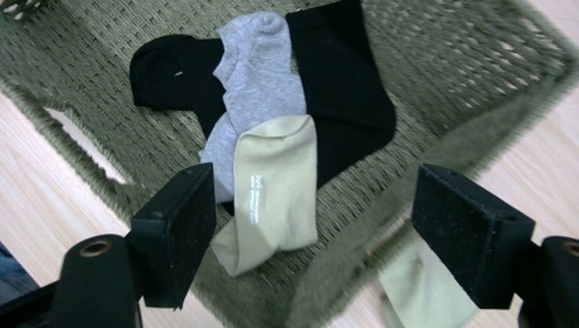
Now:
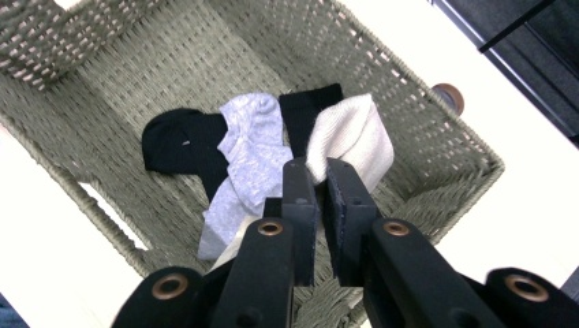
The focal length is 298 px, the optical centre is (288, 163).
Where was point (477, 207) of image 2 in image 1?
[532, 146]
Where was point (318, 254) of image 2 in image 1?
[333, 202]
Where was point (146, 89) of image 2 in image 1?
[134, 16]
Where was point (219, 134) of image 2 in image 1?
[215, 61]
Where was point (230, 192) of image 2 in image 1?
[227, 126]
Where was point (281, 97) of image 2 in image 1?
[289, 16]
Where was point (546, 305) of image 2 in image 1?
on the gripper
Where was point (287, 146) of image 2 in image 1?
[295, 75]
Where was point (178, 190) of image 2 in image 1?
[173, 129]
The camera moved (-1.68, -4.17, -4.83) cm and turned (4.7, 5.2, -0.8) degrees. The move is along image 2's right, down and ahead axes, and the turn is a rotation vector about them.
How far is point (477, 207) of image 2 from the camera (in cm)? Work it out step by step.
In image 1: (532, 146)
Lens distortion: small
Without the rotation = (532, 146) rotated by (-4.7, -5.2, 0.8) degrees = (490, 174)
Disparity in y = 174 − 207 = -33 px
Pixels from centre = 174 − 163 = 11 px
Depth = (focal length × move down − pixels from centre × move ahead) ÷ disparity = (298 × (-4.17) − 11 × (-4.83)) ÷ (-33) = (-1242.66 − (-53.13)) ÷ (-33) = -1189.53 ÷ (-33) = 36.0 cm
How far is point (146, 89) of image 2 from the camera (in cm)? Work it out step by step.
In image 1: (134, 16)
Lens distortion: small
Without the rotation = (134, 16) rotated by (-4.7, -5.2, 0.8) degrees = (107, 36)
Disparity in y = 36 − 89 = -53 px
Pixels from centre = 36 − 163 = -127 px
Depth = (focal length × move down − pixels from centre × move ahead) ÷ disparity = (298 × (-4.17) − (-127) × (-4.83)) ÷ (-53) = (-1242.66 − 613.41) ÷ (-53) = -1856.07 ÷ (-53) = 35.0 cm
